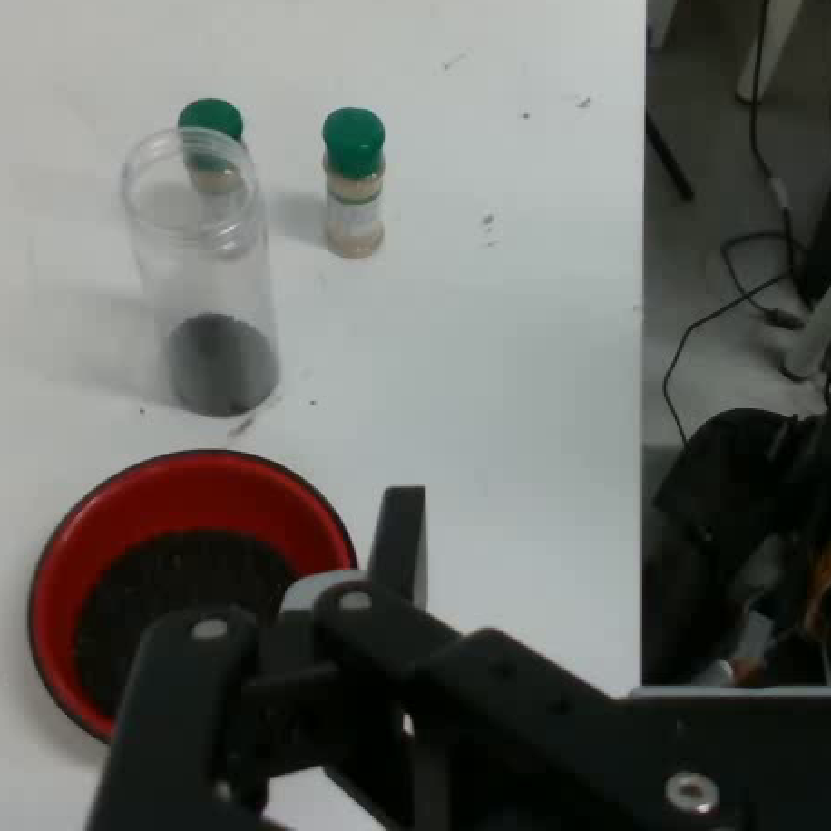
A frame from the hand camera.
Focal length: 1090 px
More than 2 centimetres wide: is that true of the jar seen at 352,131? Yes
